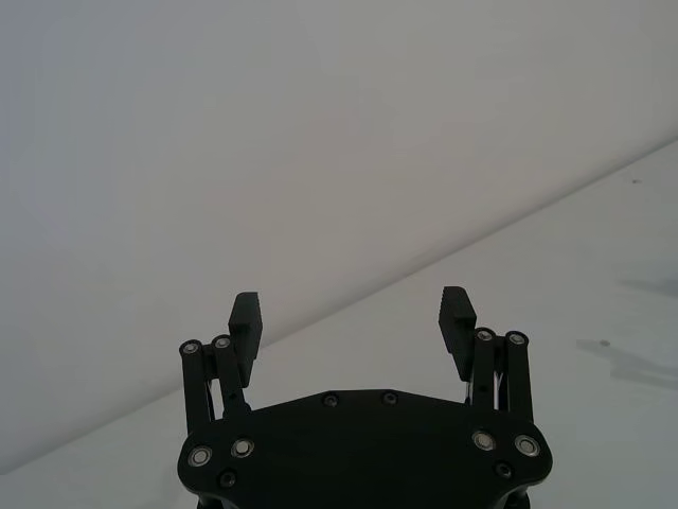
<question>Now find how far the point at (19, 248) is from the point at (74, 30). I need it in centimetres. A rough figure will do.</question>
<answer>Roughly 14 cm.</answer>
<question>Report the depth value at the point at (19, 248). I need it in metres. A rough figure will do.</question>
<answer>The camera is 0.26 m from the point at (19, 248).</answer>
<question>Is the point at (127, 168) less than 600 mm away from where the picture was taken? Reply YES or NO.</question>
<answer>YES</answer>
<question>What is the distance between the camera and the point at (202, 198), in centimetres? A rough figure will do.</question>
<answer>It's 30 cm away.</answer>
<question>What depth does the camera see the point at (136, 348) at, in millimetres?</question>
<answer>It's roughly 330 mm from the lens.</answer>
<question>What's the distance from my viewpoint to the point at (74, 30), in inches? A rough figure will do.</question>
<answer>Maybe 9 in.</answer>
